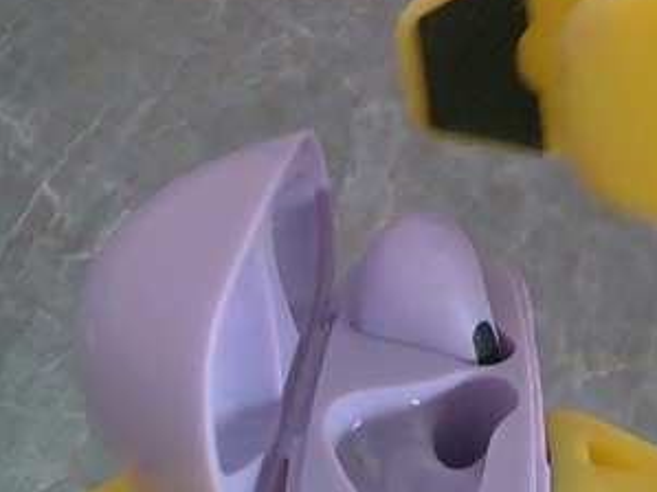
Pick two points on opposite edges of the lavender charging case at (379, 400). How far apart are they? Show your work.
True size ≈ 3.8 cm
Edge pixels: (89, 404), (542, 399)
Apparent size = sqrt((542 - 89)^2 + (404 - 399)^2) = 453 px
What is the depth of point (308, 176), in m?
0.091
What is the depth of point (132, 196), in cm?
35.6
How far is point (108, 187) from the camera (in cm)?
35.2
